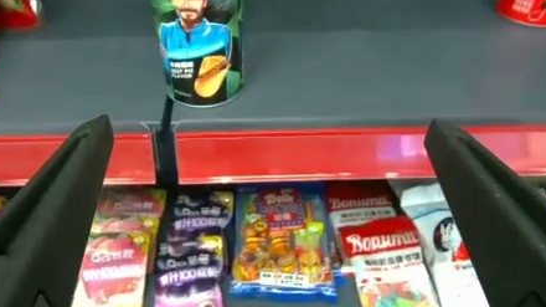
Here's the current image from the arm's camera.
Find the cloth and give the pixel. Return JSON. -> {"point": null}
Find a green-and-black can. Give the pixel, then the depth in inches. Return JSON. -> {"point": [196, 13], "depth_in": 10.4}
